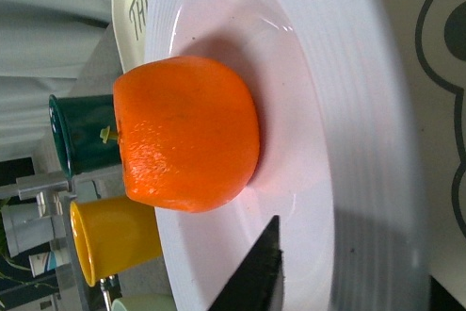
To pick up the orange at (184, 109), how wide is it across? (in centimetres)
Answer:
Somewhere near 5.9 cm.
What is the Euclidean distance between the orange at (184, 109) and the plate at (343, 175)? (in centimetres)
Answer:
Looks like 9.2 cm.
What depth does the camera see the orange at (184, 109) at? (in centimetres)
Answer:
Estimated at 15.1 cm.
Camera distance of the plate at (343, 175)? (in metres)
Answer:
It's about 0.078 m away.
